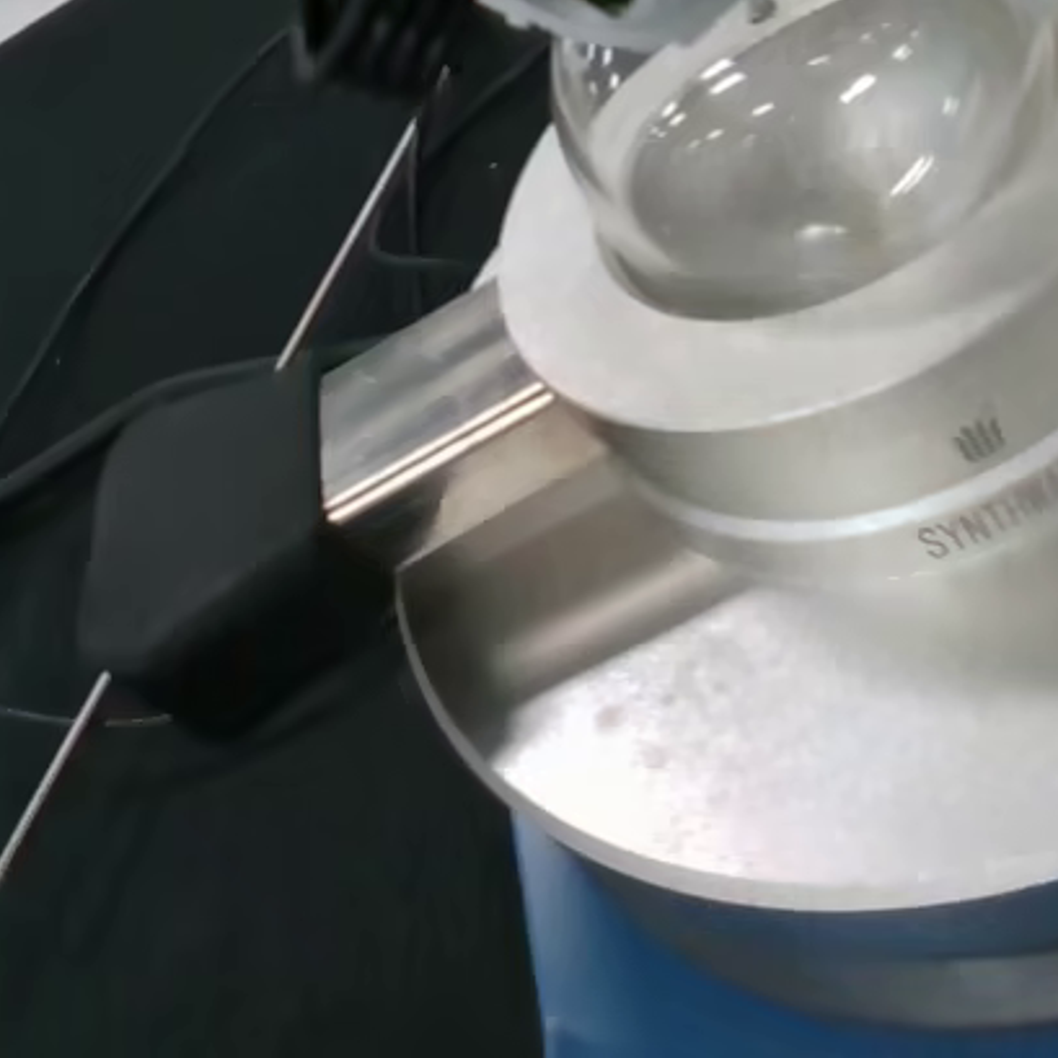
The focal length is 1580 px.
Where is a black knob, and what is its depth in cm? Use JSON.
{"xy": [208, 554], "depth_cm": 17.5}
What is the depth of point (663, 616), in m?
0.171
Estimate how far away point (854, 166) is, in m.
0.150
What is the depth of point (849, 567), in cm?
15.8
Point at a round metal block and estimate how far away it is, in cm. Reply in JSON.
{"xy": [955, 412], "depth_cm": 14.4}
